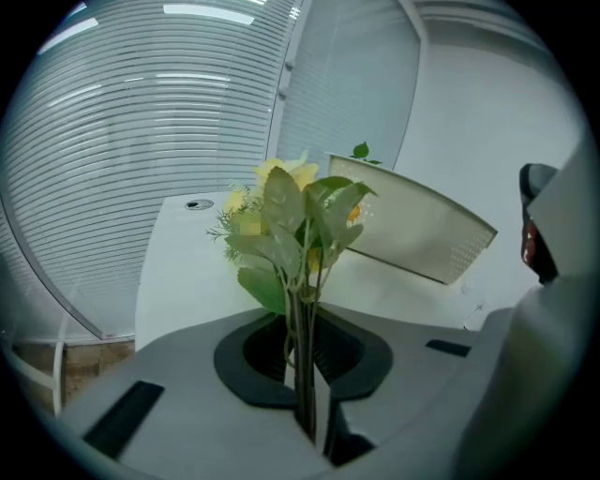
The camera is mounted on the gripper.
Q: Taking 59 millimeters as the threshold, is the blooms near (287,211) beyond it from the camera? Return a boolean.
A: True
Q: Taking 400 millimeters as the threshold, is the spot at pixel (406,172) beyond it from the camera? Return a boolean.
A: True
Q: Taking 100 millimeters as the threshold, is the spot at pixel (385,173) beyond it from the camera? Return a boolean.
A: True
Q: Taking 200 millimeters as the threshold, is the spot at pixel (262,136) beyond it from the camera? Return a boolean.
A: True
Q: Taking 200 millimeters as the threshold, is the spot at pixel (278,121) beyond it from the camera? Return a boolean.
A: True
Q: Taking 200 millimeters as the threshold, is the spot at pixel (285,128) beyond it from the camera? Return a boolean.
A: True
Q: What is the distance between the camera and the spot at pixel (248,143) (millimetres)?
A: 376 millimeters.
